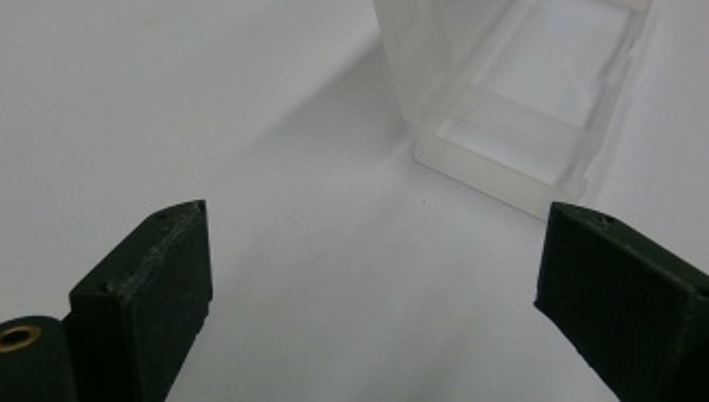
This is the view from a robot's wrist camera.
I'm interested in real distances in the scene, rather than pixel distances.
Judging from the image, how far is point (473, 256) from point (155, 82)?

About 18.2 cm.

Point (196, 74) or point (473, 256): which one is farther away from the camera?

Point (196, 74).

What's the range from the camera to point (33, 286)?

About 16.9 cm.

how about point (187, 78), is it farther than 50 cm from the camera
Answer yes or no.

No.

